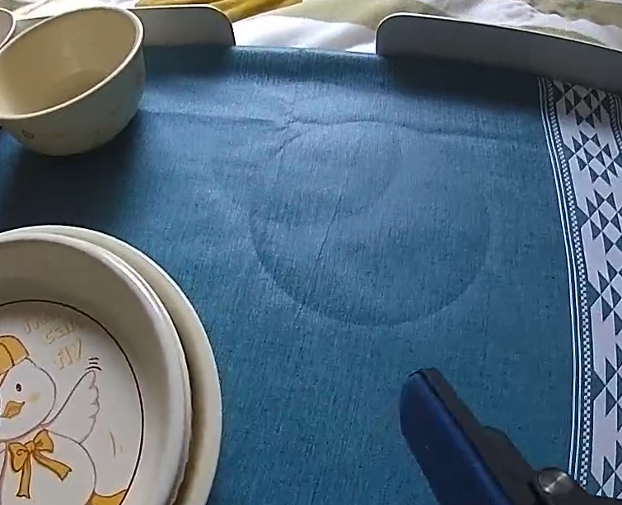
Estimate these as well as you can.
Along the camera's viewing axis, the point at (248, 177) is 29 cm out.
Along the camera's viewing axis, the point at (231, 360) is 23 cm out.
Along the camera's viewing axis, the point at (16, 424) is 19 cm out.
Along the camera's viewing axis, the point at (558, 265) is 25 cm out.
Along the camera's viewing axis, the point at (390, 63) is 33 cm out.
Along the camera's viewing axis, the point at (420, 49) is 33 cm out.
